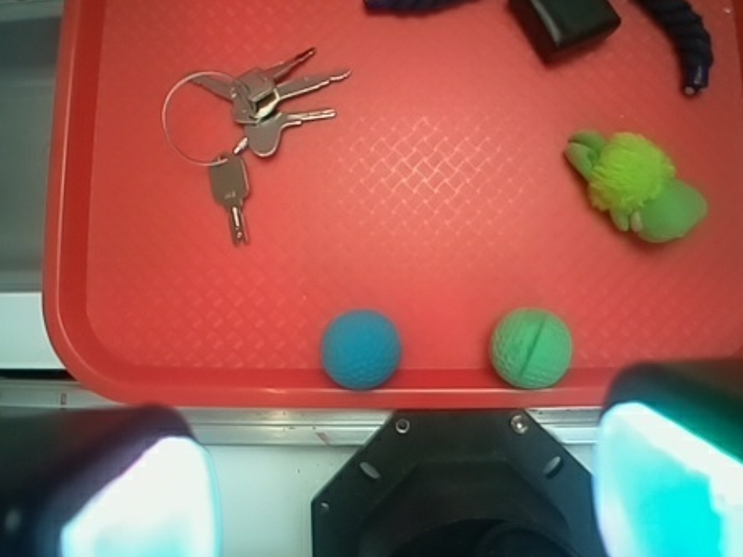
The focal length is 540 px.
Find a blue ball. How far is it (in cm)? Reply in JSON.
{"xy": [360, 349], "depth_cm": 26.2}
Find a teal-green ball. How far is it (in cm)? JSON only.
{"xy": [532, 349], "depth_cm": 25.6}
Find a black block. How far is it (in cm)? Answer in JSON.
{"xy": [562, 10], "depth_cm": 28.5}
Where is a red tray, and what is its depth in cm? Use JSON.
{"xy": [92, 326], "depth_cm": 29.2}
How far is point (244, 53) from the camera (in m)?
0.30
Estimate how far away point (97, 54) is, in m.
0.30
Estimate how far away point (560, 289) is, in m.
0.30
